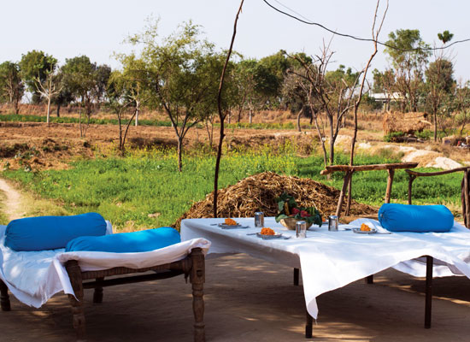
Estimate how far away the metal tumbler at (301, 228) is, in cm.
349.6
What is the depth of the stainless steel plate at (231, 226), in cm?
413.7
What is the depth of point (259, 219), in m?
4.109
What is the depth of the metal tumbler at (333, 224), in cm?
388.5
